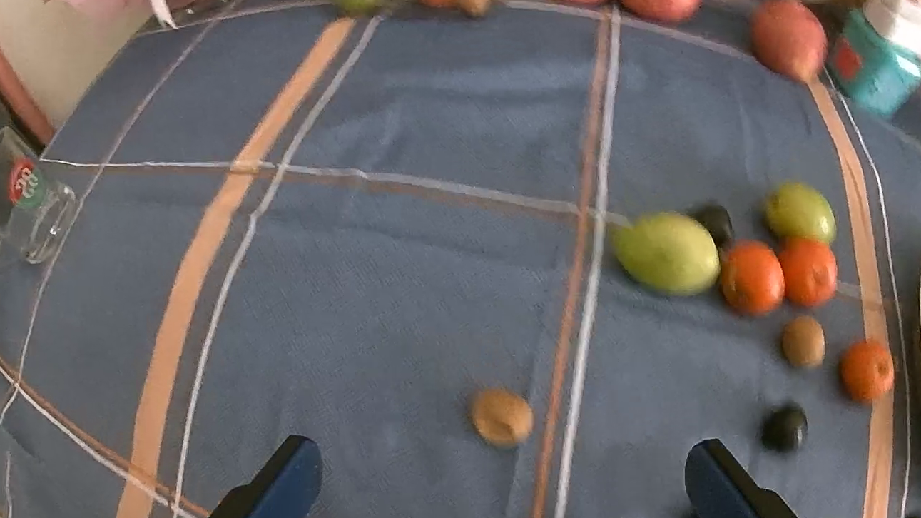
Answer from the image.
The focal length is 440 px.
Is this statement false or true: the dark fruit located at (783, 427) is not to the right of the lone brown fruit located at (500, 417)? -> False.
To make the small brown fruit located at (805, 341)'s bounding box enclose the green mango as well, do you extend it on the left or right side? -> Left.
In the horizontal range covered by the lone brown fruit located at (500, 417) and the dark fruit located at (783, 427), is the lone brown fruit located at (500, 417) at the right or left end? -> Left.
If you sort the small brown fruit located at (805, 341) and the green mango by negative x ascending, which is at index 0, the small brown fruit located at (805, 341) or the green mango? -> The small brown fruit.
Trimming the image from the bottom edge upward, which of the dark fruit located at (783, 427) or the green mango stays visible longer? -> The green mango.
